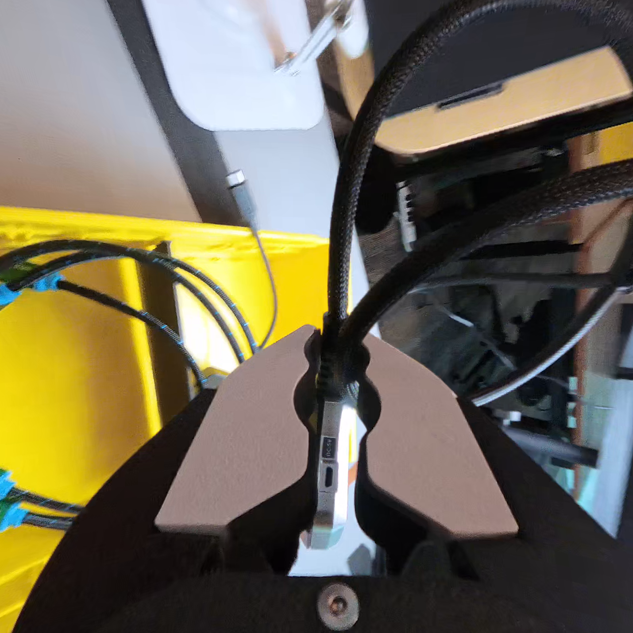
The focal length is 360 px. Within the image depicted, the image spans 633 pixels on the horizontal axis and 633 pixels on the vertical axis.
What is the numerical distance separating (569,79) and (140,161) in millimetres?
294

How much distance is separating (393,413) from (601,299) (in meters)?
0.102

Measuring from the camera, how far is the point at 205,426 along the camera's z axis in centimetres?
8.3

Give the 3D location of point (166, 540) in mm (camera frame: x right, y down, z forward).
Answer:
(-25, 38, 58)

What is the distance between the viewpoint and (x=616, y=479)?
0.153 meters

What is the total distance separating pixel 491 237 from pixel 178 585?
0.295 ft

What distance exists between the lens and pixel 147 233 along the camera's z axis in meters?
0.220

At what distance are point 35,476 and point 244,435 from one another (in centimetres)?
26.8

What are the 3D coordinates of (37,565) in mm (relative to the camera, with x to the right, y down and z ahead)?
(-171, 154, 215)

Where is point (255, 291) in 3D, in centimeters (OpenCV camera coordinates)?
(-6.0, -2.2, 37.4)

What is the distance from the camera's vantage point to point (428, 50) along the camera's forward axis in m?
0.100

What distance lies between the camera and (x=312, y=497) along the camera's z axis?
74mm

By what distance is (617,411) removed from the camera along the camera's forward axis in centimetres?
17.4

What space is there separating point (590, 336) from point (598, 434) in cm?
75.8

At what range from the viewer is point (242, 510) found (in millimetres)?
62

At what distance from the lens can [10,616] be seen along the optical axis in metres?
0.183

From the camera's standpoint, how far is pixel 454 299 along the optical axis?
207.6 cm
